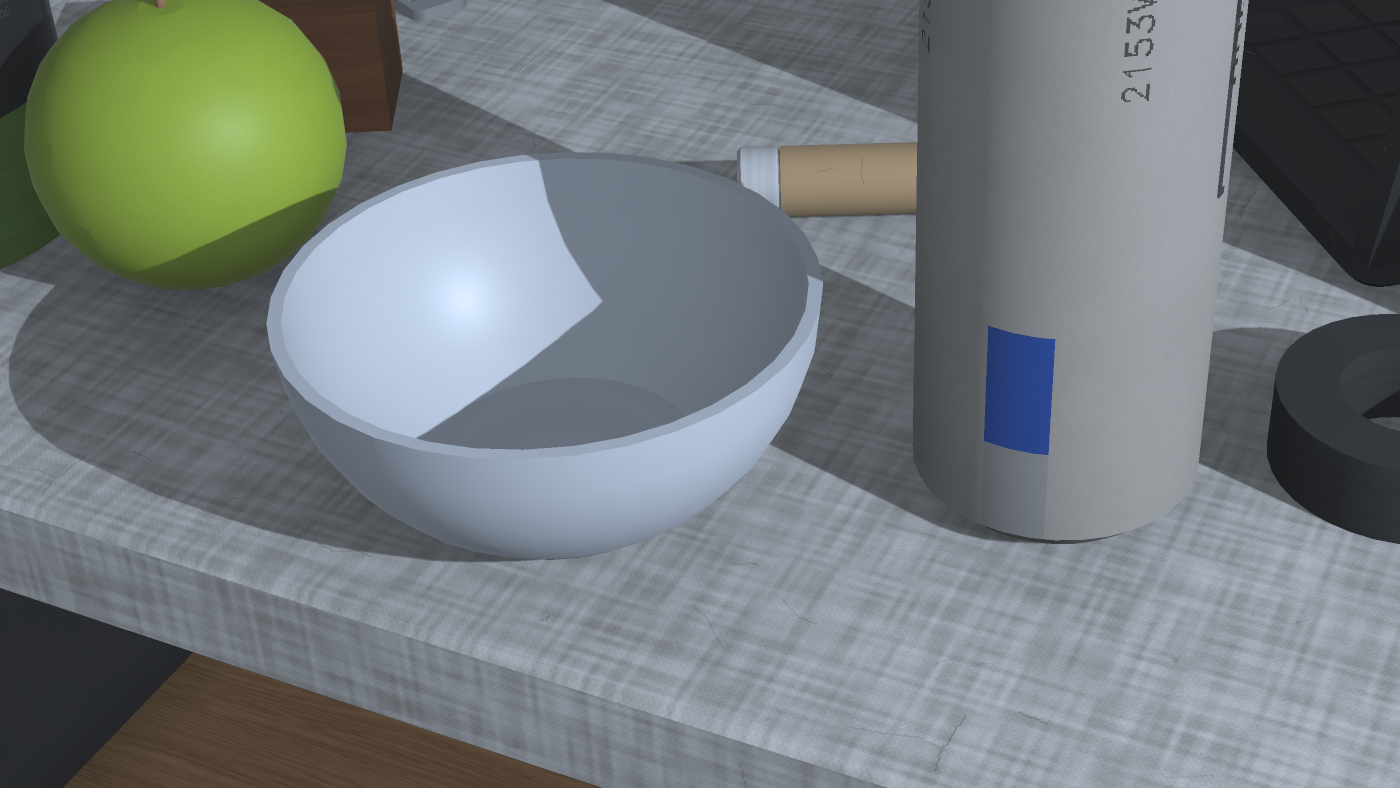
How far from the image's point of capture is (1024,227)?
1.409 feet

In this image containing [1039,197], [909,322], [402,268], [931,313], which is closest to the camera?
[1039,197]

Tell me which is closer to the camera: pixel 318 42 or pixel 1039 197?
pixel 1039 197

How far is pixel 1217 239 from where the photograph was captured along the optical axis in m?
0.447

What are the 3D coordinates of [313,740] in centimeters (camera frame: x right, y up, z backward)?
(-22.4, -20.1, -131.3)

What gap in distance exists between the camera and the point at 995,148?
0.423 metres

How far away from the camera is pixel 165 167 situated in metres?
0.528

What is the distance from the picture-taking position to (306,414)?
453 millimetres

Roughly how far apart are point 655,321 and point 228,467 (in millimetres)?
103

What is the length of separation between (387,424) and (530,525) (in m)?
0.073

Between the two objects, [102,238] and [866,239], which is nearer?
[102,238]

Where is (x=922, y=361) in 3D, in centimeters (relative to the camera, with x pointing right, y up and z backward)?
(4.6, 0.7, -47.2)

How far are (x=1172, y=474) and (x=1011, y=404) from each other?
42mm

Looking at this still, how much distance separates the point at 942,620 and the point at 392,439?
0.118 metres

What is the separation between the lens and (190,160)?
0.529 meters

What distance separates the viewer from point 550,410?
0.519m

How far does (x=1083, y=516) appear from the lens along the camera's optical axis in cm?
46.7
